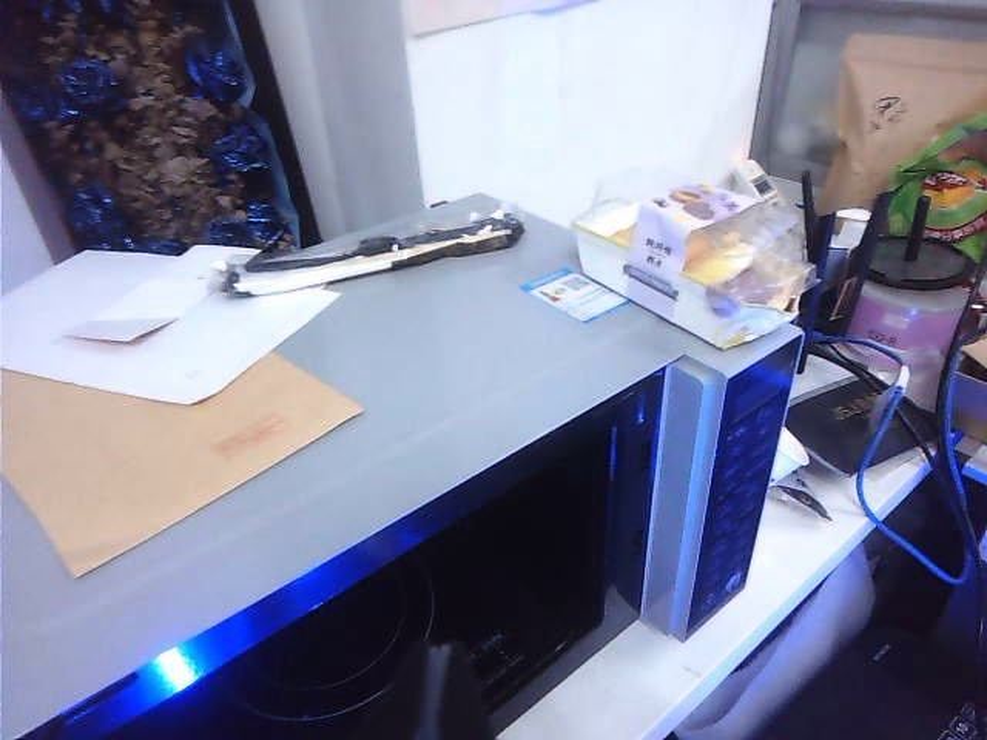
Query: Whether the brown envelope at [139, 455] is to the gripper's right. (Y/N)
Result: N
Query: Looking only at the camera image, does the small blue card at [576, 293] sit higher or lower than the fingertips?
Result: In the camera image, the small blue card at [576, 293] appears higher than the fingertips.
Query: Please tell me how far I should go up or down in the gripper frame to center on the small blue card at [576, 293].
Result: Shift 10.0 cm down.
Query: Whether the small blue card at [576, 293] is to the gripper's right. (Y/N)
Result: Y
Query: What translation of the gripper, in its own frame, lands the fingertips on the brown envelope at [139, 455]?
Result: Go 16.9 cm left, 11.9 cm down and 21.0 cm forward.
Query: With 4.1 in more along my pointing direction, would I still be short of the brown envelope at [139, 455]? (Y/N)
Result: Y
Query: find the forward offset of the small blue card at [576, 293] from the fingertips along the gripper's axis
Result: Estimated 36.6 cm.
